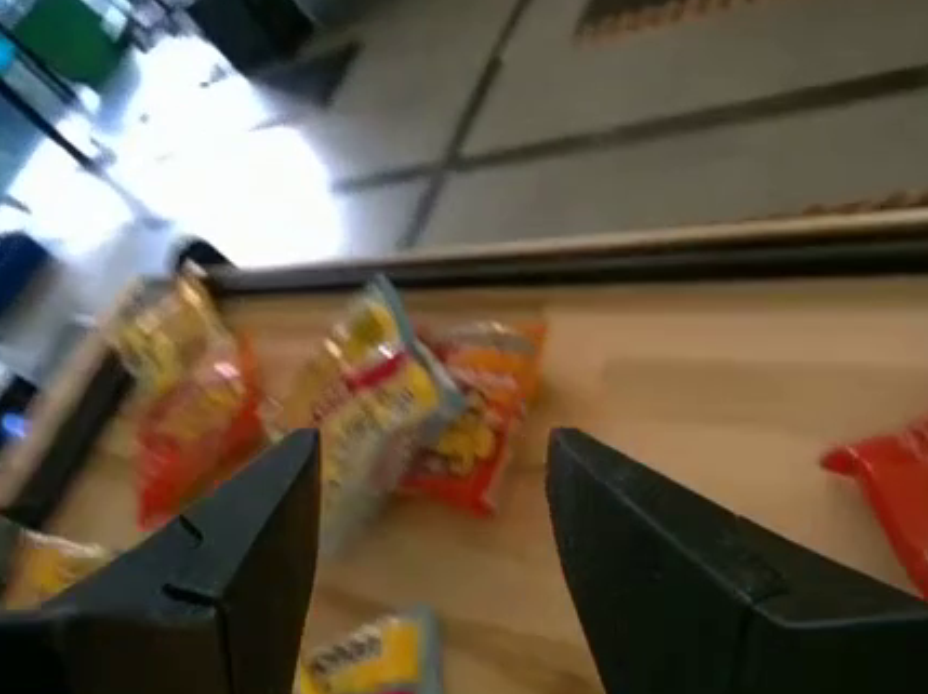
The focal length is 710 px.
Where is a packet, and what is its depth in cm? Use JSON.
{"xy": [485, 351], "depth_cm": 42.3}
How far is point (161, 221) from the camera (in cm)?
328.3
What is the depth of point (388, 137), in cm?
253.5
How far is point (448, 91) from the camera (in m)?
2.458
